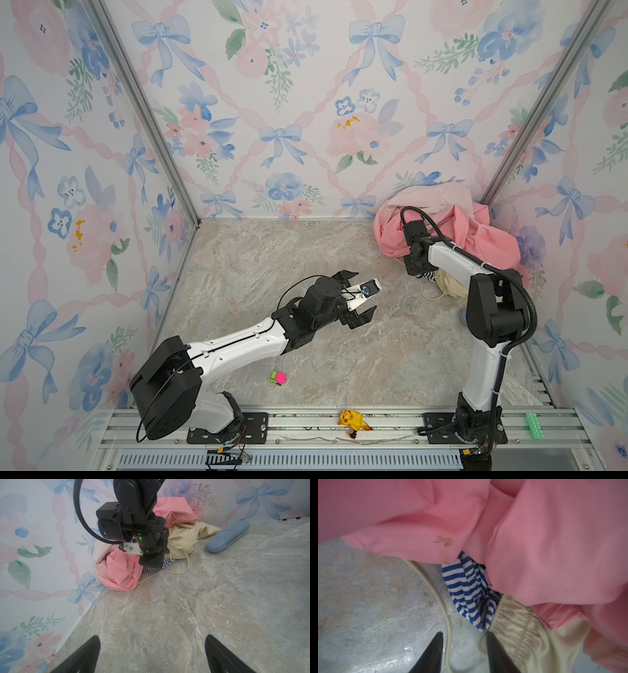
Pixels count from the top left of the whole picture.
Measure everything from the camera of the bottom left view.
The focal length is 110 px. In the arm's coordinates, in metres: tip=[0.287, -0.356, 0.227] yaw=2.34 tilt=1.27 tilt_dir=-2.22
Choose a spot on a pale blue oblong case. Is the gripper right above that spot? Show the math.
Pale blue oblong case: at (228, 536)
Spot straight below the gripper: (194, 670)
Gap right in the image ≈ 0.207 m
Gap up in the image ≈ 0.320 m
Image right, in the arm's axes = (cos(yaw), sin(yaw)) = (cos(2.34), sin(2.34)) = (-0.696, 0.718)
Image up, in the arm's axes = (-sin(yaw), cos(yaw)) = (-0.718, -0.696)
Move = gap right × image right + gap up × image up = 0.207 × (-0.696, 0.718) + 0.320 × (-0.718, -0.696) = (-0.374, -0.074) m
Target = tip + move = (0.287, -0.356) + (-0.374, -0.074) = (-0.087, -0.430) m
Length of the move = √((-0.374)² + (-0.074)²) = 0.381 m
Lined up (within 0.02 m)? 0.381 ≥ 0.02, so no
